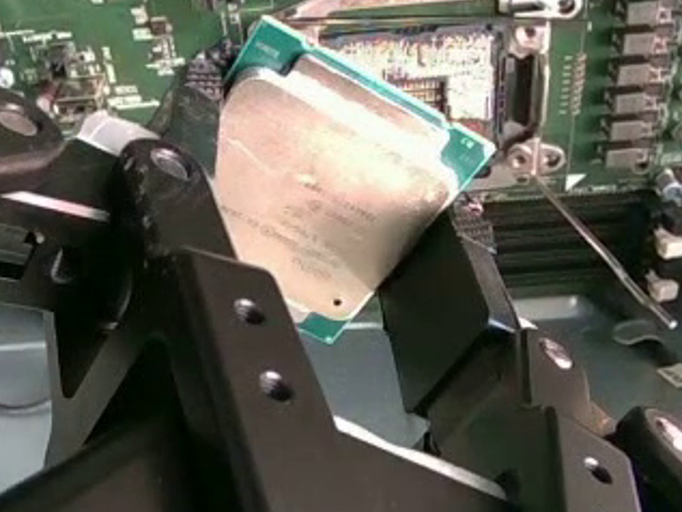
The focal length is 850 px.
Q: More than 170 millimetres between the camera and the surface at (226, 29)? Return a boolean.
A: true
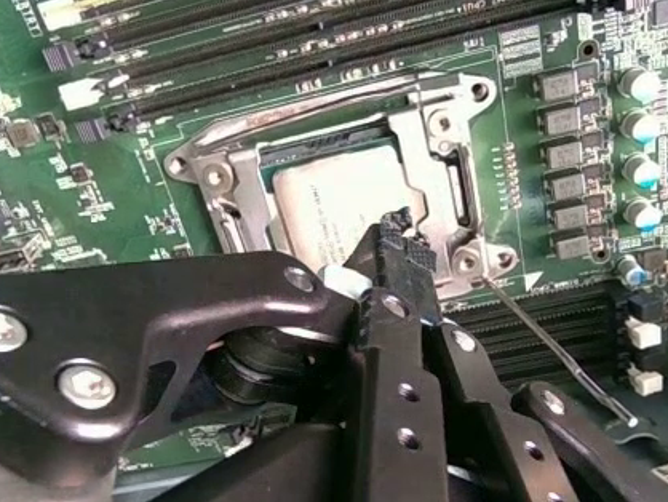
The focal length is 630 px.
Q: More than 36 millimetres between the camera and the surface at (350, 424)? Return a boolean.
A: true
